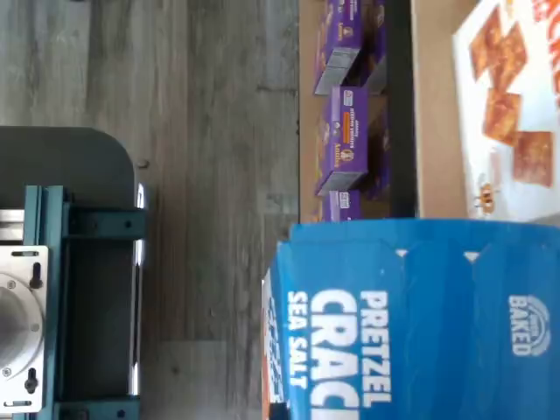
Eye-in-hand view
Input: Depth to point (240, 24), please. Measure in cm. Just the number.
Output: 116.1
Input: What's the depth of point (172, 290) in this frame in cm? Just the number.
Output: 104.6
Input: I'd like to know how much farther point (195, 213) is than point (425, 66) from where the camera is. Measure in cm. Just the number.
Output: 71.4
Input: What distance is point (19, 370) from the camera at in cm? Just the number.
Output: 56.4
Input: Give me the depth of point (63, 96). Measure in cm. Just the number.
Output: 109.4
